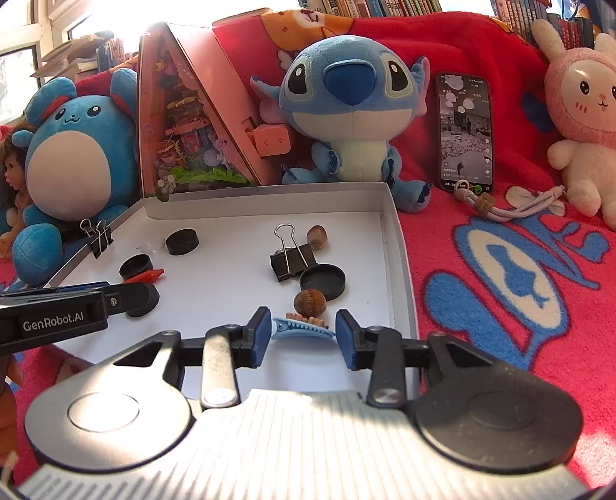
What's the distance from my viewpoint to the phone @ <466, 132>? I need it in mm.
307 mm

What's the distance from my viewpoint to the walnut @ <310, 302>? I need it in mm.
180 mm

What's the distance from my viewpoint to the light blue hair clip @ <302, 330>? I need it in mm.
167 mm

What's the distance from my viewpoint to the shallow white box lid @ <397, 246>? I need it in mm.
192 mm

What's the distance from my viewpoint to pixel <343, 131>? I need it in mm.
264 mm

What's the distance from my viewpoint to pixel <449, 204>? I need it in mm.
292 mm

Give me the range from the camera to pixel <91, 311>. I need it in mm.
124 mm

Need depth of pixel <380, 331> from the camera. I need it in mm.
94 mm

